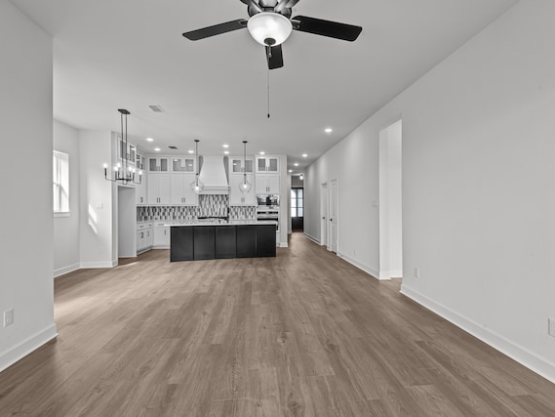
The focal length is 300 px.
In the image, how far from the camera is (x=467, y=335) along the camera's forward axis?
294 centimetres

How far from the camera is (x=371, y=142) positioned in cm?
561

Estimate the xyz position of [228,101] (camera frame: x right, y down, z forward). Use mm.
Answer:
(-776, -1718, 4774)

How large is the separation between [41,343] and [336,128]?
5867 millimetres

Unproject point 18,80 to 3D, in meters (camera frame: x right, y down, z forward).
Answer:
(-2.23, -1.10, 2.62)

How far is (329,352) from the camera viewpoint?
2.64 metres

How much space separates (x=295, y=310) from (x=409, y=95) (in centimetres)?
339

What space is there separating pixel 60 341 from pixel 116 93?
3.35 m

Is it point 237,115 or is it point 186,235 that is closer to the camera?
point 237,115

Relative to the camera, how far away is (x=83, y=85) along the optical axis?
421 centimetres

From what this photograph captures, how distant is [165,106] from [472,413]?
5.41 meters

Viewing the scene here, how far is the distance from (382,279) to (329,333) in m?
2.58

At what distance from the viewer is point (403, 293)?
14.4 ft

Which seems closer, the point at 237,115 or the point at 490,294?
the point at 490,294

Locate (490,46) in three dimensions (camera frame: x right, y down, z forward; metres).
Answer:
(2.01, -1.53, 2.74)

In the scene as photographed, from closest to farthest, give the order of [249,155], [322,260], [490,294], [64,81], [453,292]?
[490,294] → [453,292] → [64,81] → [322,260] → [249,155]

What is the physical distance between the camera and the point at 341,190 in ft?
25.1

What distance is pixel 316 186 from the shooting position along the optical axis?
10.9 m

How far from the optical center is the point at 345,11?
101 inches

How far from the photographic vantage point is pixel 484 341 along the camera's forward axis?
9.14 ft

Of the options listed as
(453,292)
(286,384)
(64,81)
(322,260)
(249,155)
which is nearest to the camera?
(286,384)

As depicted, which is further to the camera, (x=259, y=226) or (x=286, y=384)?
(x=259, y=226)

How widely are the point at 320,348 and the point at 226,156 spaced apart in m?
7.85
